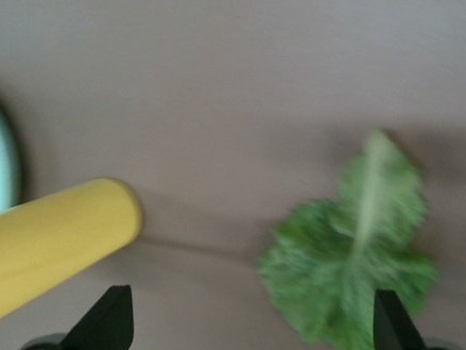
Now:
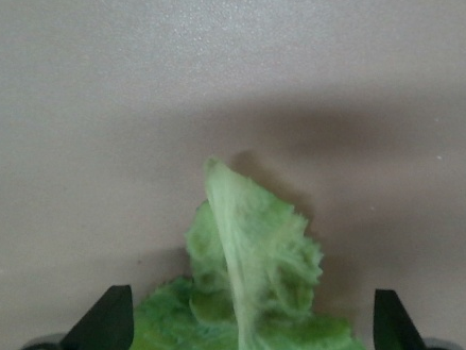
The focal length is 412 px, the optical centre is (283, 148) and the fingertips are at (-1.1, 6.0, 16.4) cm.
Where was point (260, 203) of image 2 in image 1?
[397, 162]
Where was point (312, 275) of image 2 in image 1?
[415, 218]
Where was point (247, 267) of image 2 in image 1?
[376, 199]
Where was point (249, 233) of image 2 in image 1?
[384, 178]
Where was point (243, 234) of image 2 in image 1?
[380, 178]
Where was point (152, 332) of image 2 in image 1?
[299, 227]
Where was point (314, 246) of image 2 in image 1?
[421, 201]
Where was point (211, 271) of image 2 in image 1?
[350, 199]
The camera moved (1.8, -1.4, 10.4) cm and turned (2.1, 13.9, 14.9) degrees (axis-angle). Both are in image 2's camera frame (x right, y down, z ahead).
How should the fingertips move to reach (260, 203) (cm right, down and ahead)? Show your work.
Match in image 1: (397, 162)
Lens distortion: small
Without the rotation = (397, 162) rotated by (-2.1, -13.9, -14.9) degrees = (297, 160)
Disparity in y = 160 − 203 = -43 px
Pixels from centre = 160 − 148 = 12 px
Depth = (focal length × move down − pixels from centre × move ahead) ÷ disparity = (412 × (-1.4) − 12 × 10.4) ÷ (-43) = (-576.8 − 124.8) ÷ (-43) = -701.6 ÷ (-43) = 16.3 cm
Right of the camera = (x − centre x) × depth ÷ focal length = (260 − 283) × 16.3 ÷ 412 = -0.9 cm
Down from the camera = (y − centre y) × depth ÷ focal length = (203 − 148) × 16.3 ÷ 412 = 2.2 cm
From the fingertips = (right, down, depth) − fingertips = (-0.9, 2.2, 16.3) − (-1.1, 6.0, 16.4) = (0.2, -3.8, -0.1) cm
Would the fingertips close on that exact spot? no
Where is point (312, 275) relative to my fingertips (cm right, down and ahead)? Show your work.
Match in image 1: (415, 218)
Lens distortion: small
Without the rotation = (415, 218) rotated by (-2.1, -13.9, -14.9) degrees = (327, 207)
Disparity in y = 207 − 275 = -68 px
Pixels from centre = 207 − 148 = 59 px
Depth = (focal length × move down − pixels from centre × move ahead) ÷ disparity = (412 × (-1.4) − 59 × 10.4) ÷ (-68) = (-576.8 − 613.6) ÷ (-68) = -1190.4 ÷ (-68) = 17.5 cm
Right of the camera = (x − centre x) × depth ÷ focal length = (312 − 283) × 17.5 ÷ 412 = 1.2 cm
Down from the camera = (y − centre y) × depth ÷ focal length = (275 − 148) × 17.5 ÷ 412 = 5.4 cm
From the fingertips = (right, down, depth) − fingertips = (1.2, 5.4, 17.5) − (-1.1, 6.0, 16.4) = (2.3, -0.6, 1.1) cm
Would the fingertips close on that exact spot? maybe
